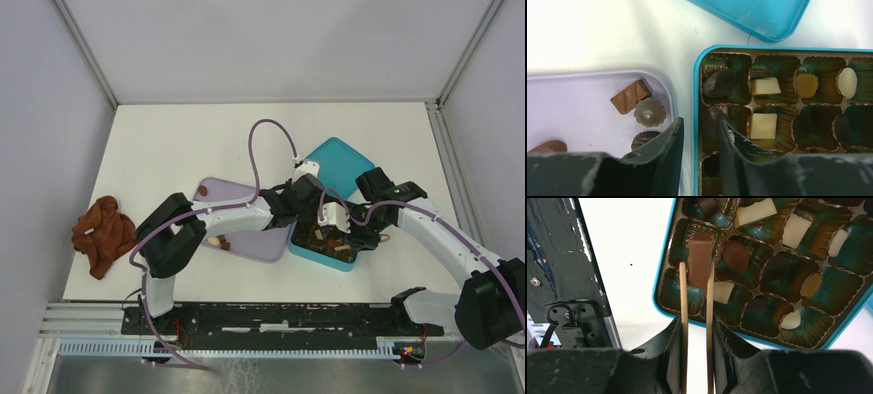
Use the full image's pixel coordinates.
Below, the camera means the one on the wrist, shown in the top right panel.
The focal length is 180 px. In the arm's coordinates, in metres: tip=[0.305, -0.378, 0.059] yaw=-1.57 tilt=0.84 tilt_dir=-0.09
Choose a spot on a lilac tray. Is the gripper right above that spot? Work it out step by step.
Lilac tray: at (575, 102)
Spot straight below the gripper: (700, 120)
Error right in the picture ≈ -0.124 m
Error up in the picture ≈ 0.014 m
Picture right, in the arm's axes = (cos(yaw), sin(yaw)) = (cos(-1.57), sin(-1.57)) = (0.001, -1.000)
Picture up, in the arm's axes = (-sin(yaw), cos(yaw)) = (1.000, 0.001)
Move = error right · picture right + error up · picture up = -0.124 · (0.001, -1.000) + 0.014 · (1.000, 0.001) = (0.014, 0.124) m
New position = tip + move = (0.305, -0.378) + (0.014, 0.124) = (0.319, -0.254) m
Distance to move = √(0.014² + 0.124²) = 0.125 m
Lined up (within 0.02 m)? 0.125 ≥ 0.02, so no
